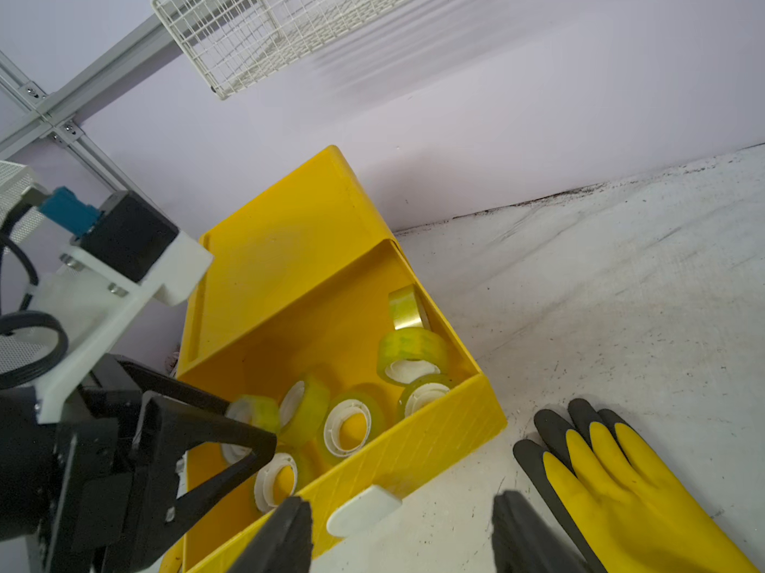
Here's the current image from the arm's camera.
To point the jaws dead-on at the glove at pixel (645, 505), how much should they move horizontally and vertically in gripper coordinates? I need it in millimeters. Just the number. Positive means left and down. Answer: [-180, 156]
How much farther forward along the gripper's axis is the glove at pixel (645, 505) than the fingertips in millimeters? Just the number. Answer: 118
